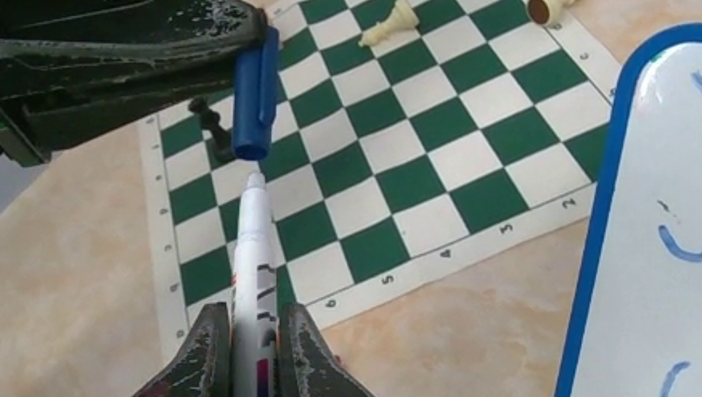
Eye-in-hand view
Would you say the spot at pixel (585, 376) sits under 40 centimetres away from the camera?

yes

is the spot at pixel (256, 16) nearer to camera compared to the spot at pixel (632, 155)

yes

Distance of the blue marker cap at (253, 98) from the lens?

19.1 centimetres

